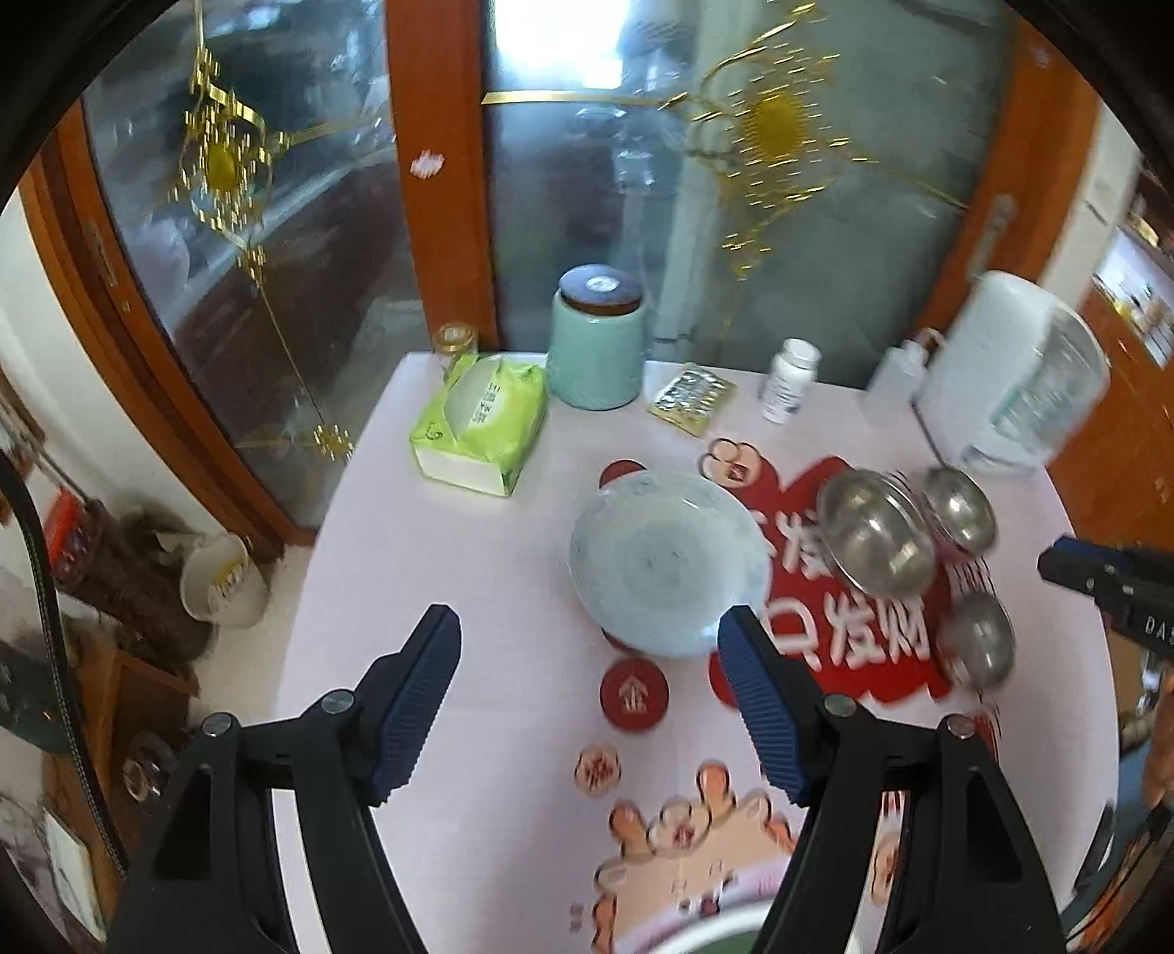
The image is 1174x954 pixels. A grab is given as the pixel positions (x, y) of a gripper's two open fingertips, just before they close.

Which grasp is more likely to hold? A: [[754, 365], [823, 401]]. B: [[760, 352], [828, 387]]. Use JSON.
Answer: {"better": "B", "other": "slips"}

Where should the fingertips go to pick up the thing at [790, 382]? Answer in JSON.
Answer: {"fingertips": [[768, 357], [820, 385]]}

